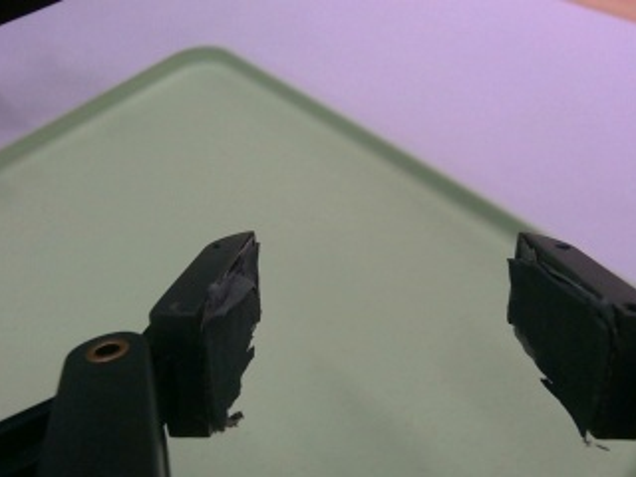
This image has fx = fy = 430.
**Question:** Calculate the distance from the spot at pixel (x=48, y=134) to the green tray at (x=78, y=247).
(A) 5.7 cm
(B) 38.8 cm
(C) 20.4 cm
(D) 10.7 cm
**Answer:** (D)

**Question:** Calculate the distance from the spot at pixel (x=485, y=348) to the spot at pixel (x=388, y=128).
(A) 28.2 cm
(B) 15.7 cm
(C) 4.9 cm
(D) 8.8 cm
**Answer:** (B)

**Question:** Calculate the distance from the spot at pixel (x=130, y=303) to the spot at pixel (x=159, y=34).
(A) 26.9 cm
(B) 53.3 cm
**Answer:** (A)

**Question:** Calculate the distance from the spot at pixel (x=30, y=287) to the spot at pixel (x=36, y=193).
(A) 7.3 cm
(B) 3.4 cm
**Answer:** (A)

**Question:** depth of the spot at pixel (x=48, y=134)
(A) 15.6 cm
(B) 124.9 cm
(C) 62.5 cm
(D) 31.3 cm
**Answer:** (D)

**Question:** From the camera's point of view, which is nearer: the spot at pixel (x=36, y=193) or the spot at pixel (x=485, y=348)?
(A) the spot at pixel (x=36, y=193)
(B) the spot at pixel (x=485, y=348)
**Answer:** (B)

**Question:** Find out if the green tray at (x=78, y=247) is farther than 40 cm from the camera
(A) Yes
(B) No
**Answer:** (B)

